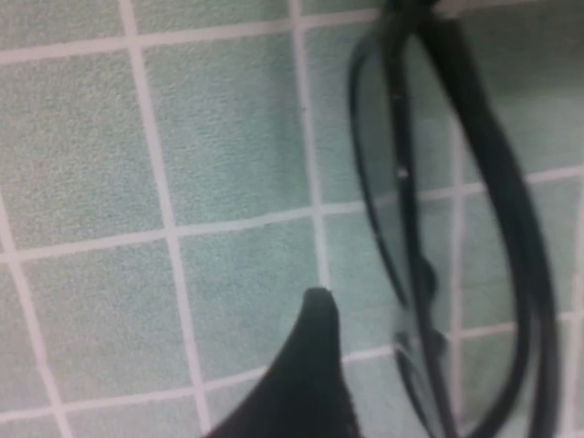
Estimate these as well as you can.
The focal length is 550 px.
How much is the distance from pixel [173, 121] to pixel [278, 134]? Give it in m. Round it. 0.03
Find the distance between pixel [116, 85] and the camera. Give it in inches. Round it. 5
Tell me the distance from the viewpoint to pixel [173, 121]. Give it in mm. 137
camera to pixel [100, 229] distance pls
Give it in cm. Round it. 14
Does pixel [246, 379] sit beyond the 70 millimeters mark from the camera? yes
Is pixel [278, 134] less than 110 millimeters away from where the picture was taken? no
